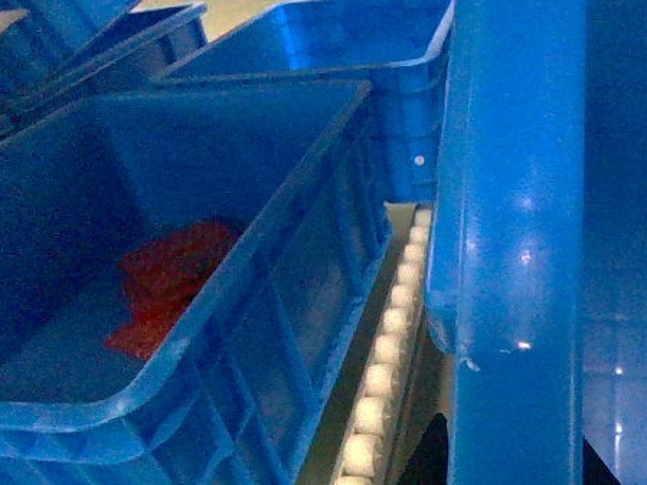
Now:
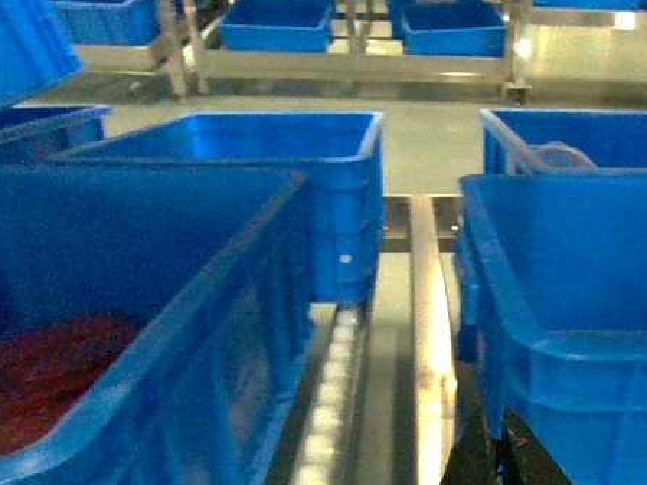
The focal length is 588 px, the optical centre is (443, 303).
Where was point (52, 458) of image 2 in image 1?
[134, 402]
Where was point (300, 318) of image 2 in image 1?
[373, 226]
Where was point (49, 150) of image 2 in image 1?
[156, 59]
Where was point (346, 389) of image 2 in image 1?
[416, 291]
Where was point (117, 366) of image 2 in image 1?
[185, 316]
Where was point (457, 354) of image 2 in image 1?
hidden
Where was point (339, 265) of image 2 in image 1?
[414, 167]
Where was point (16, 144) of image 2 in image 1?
[127, 59]
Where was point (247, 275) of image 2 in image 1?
[305, 208]
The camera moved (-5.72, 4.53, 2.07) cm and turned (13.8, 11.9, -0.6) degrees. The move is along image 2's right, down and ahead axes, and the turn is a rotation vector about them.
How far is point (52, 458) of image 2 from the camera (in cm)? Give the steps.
In image 1: (134, 402)
Lens distortion: small
With the camera's turn undone = (134, 402) rotated by (-13.8, -11.9, 0.6) degrees = (-82, 582)
Shift in x = -82 - 52 = -134 px
Pixels from centre = -82 - 443 = -525 px
Depth = (focal length · move right - pixels from centre · move ahead) / shift = (588 · (-5.72) - (-525) · 2.07) / (-134) = (-3363.36 - (-1086.75)) / (-134) = -2276.61 / (-134) = 17.0 cm
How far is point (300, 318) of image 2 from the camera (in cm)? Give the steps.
In image 1: (373, 226)
Lens distortion: small
With the camera's turn undone = (373, 226) rotated by (-13.8, -11.9, 0.6) degrees = (244, 367)
Shift in x = 244 - 300 = -56 px
Pixels from centre = 244 - 443 = -199 px
Depth = (focal length · move right - pixels from centre · move ahead) / shift = (588 · (-5.72) - (-199) · 2.07) / (-56) = (-3363.36 - (-411.93)) / (-56) = -2951.43 / (-56) = 52.7 cm
